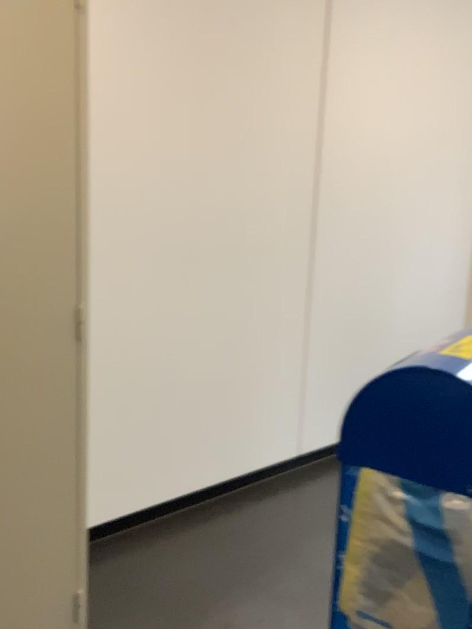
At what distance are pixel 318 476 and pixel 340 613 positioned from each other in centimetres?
193

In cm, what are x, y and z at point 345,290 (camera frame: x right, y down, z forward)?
(44, -10, 387)

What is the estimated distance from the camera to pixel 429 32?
3839 mm

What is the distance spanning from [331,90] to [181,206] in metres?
0.81

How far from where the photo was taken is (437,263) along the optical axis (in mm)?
4182

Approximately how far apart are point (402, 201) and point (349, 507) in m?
2.29

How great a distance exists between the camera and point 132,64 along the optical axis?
286cm

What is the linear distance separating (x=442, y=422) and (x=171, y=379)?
66.1 inches

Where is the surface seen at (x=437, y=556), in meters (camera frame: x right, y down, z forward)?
(0.38, 0.45, 1.76)

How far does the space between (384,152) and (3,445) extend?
2113 mm

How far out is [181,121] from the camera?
3.11 m

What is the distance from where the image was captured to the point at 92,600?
9.46 ft

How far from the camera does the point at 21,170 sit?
222 cm

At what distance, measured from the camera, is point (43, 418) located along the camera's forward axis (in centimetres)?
241

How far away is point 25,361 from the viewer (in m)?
2.34

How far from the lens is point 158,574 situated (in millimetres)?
3050

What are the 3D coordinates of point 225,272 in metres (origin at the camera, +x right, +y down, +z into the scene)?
(-0.04, -0.15, 3.41)
